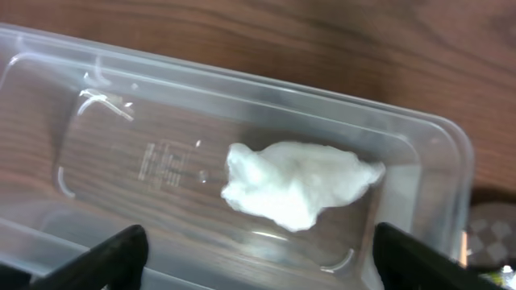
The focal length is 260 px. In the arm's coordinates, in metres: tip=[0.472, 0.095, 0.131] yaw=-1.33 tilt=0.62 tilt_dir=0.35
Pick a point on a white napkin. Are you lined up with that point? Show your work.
White napkin: pixel (296, 178)
Spot straight below the gripper: (269, 211)
Offset right in the image ~ 0.021 m
Offset up in the image ~ 0.025 m
Image right, in the arm's axes = (cos(yaw), sin(yaw)) = (cos(-1.33), sin(-1.33)) = (0.238, -0.971)
Image up, in the arm's axes = (-sin(yaw), cos(yaw)) = (0.971, 0.238)
Move = offset right * image right + offset up * image up = 0.021 * (0.238, -0.971) + 0.025 * (0.971, 0.238) = (0.029, -0.014) m
Target = tip + move = (0.472, 0.095) + (0.029, -0.014) = (0.501, 0.081) m
Distance to move = sqrt(0.029**2 + (-0.014)**2) = 0.032 m
Lined up (within 0.02 m)? 0.032 >= 0.02, so no
